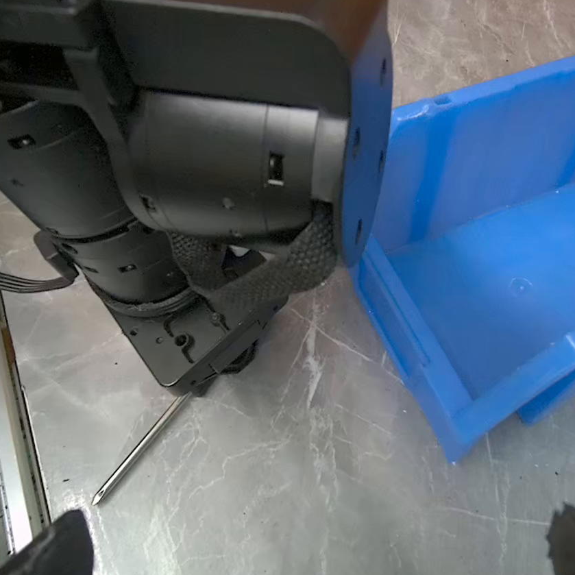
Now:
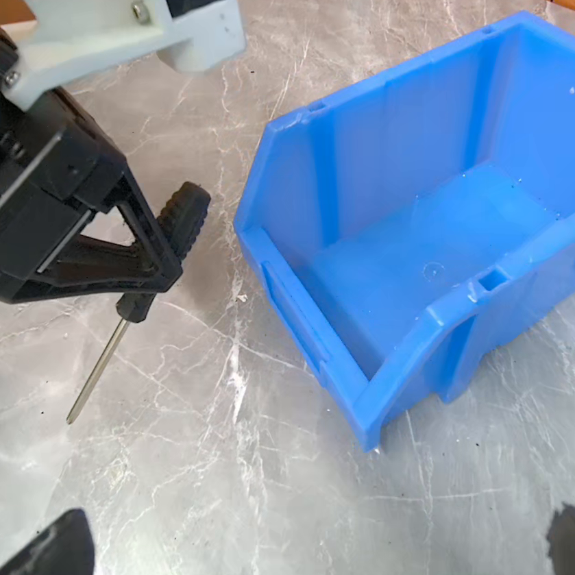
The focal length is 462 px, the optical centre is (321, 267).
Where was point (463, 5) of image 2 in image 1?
[564, 11]
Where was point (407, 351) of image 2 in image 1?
[531, 376]
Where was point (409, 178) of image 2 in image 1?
[505, 186]
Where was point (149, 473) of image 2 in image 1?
[220, 442]
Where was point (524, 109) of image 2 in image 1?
out of view
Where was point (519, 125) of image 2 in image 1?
out of view
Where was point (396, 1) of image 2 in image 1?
out of view
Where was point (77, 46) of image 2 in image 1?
moved
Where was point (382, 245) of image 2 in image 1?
[467, 250]
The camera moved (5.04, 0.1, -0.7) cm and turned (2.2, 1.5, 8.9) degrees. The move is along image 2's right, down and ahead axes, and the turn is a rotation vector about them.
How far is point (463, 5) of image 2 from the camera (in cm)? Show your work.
Same point in image 1: (564, 11)
Lens distortion: small, but non-square pixels can throw off triangulation
Depth by eye ≈ 57.2 cm
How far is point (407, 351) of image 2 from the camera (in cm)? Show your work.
Same point in image 1: (531, 376)
Lens distortion: small, but non-square pixels can throw off triangulation
Depth by eye ≈ 19.4 cm
